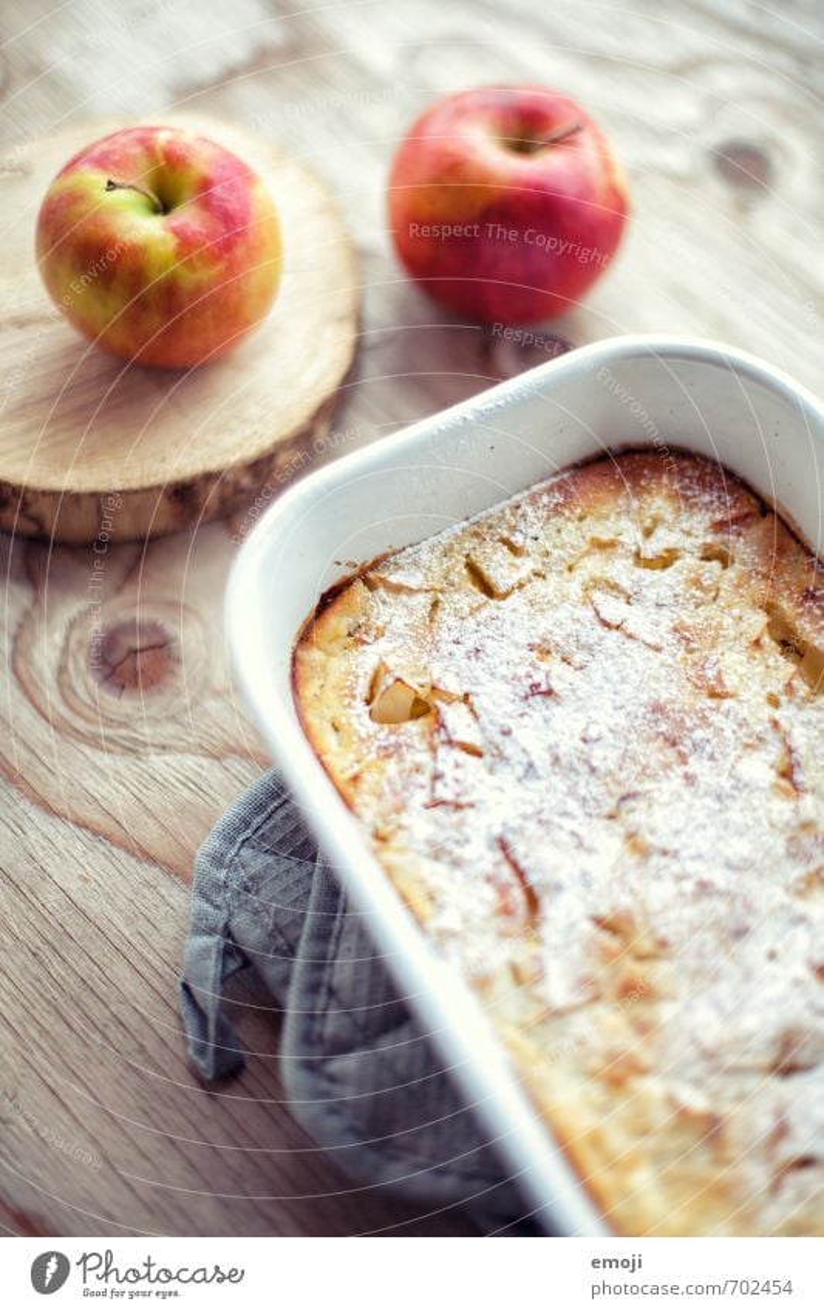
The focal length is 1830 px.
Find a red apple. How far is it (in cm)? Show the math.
Location: (158, 245)
Edge pixels: (53, 183), (266, 310)
Span in pixels = sqrt((266 - 53)^2 + (310 - 183)^2) = 248 px
True span ≈ 7.3 cm
Depth = focal length * true span / span in pixels = 1830 * 7.3 / 248 = 53.9 cm
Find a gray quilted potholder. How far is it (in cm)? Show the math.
Location: (326, 1015)
Edge pixels: (212, 832), (487, 1216)
Span in pixels = sqrt((487 - 212)^2 + (1216 - 832)^2) = 472 px
True span ≈ 12.3 cm
Depth = focal length * true span / span in pixels = 1830 * 12.3 / 472 = 47.7 cm
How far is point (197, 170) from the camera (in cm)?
53.8
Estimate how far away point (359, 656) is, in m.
0.49
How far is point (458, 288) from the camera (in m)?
0.57
